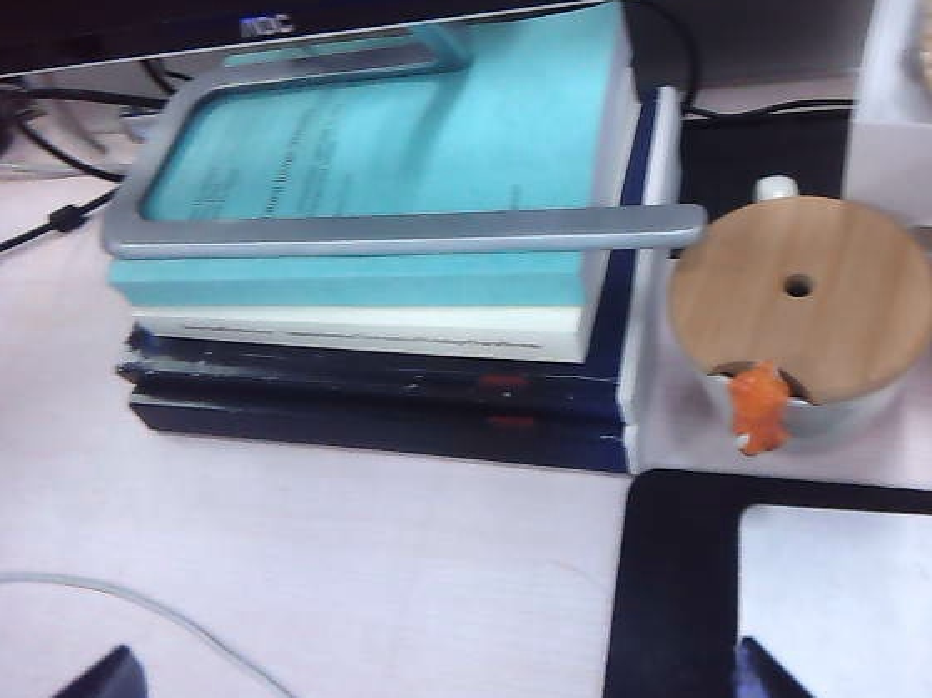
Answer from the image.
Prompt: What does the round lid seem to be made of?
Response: Light-coloured wood

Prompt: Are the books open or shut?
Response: The books are shut and stacked in a pile.

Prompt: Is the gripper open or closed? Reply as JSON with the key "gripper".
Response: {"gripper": "open"}

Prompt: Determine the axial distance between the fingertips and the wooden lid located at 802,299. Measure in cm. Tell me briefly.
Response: 21.3 cm or so.

